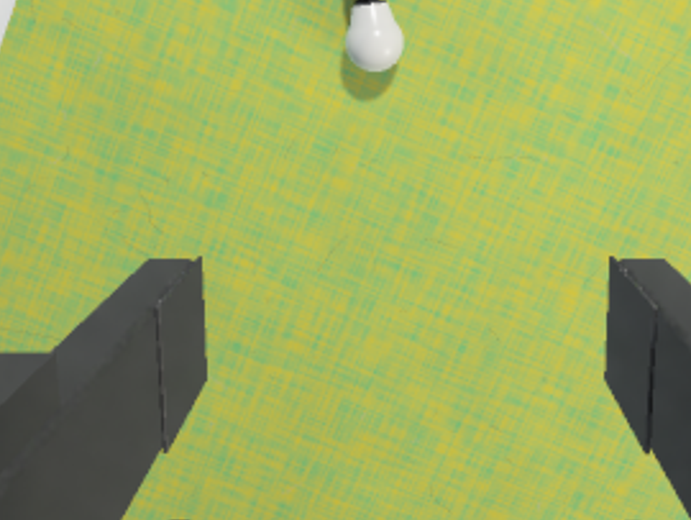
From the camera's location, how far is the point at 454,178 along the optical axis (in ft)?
1.110

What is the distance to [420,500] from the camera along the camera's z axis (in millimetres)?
371

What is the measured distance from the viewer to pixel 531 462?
36.6cm

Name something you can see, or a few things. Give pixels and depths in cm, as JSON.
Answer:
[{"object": "bulb", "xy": [372, 24], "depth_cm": 30.8}]

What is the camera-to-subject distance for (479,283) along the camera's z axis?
0.348 meters

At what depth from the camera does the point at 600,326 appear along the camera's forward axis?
351mm

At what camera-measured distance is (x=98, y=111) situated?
1.104 ft
